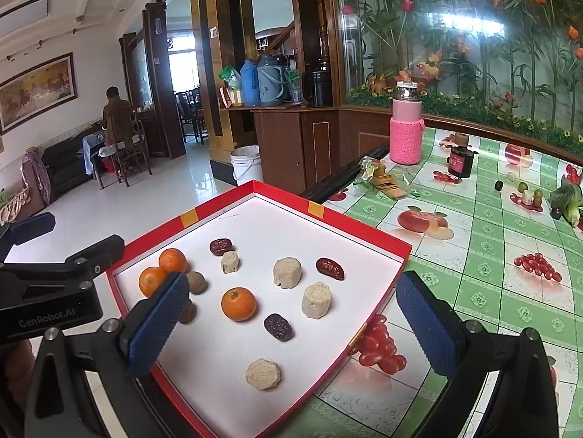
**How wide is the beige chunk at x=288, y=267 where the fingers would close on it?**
approx. 2.7 centimetres

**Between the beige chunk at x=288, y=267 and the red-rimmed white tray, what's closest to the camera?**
the red-rimmed white tray

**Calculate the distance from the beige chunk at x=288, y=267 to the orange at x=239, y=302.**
approx. 6.0 centimetres

